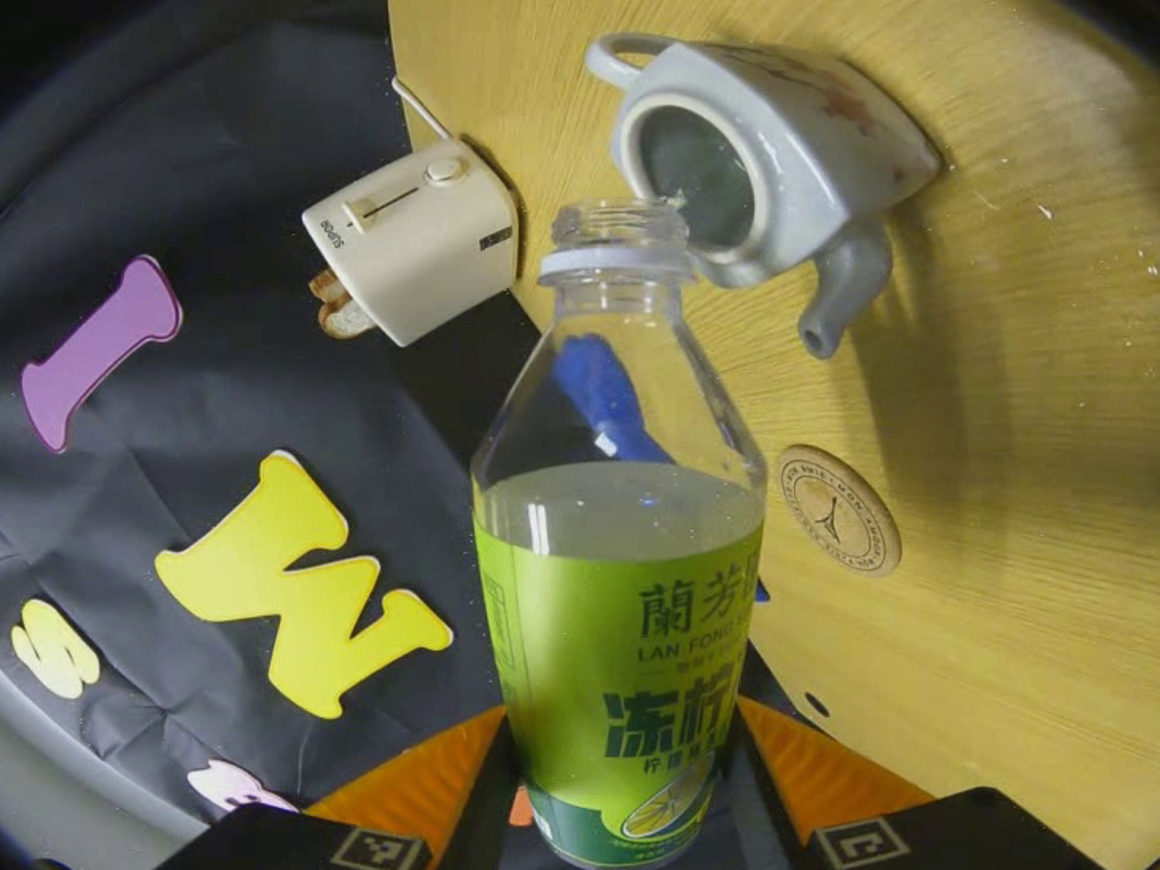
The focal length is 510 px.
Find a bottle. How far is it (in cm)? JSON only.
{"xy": [616, 468], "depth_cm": 8.3}
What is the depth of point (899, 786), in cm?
7.9
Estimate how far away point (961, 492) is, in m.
0.166
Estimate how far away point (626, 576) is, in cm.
8.3
